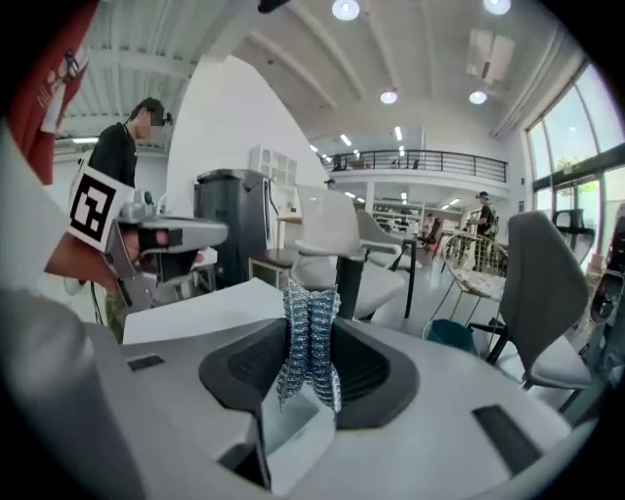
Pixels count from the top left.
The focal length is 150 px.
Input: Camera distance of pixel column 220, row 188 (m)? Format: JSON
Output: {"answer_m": 1.020}
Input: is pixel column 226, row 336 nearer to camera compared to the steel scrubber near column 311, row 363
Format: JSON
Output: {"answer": true}
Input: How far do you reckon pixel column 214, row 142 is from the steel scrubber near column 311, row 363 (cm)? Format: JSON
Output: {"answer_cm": 264.5}
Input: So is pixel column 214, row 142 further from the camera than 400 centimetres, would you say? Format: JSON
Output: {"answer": false}
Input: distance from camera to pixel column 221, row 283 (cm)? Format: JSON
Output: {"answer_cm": 118.2}
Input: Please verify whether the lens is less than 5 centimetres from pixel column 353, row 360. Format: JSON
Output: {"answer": false}
